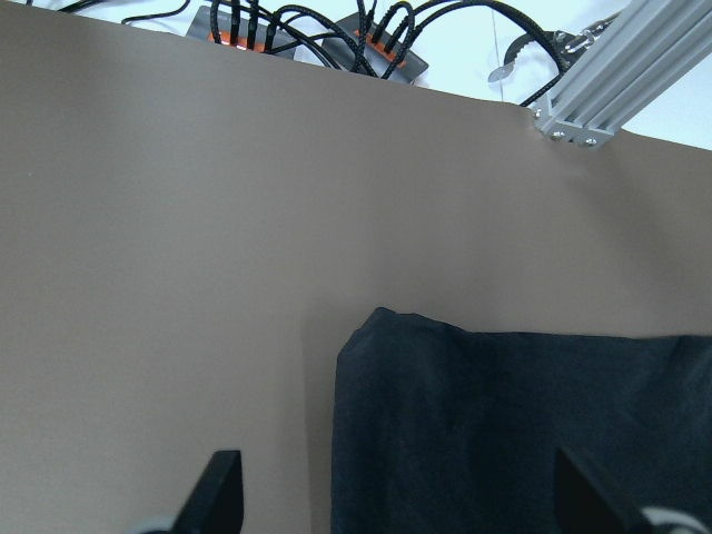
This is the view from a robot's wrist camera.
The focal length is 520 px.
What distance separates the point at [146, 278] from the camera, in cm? 33.0
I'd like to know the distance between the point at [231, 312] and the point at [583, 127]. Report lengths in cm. 35.4
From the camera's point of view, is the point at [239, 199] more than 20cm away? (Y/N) Y
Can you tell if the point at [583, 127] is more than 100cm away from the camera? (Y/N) N
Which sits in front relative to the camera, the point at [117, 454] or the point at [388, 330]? point at [117, 454]
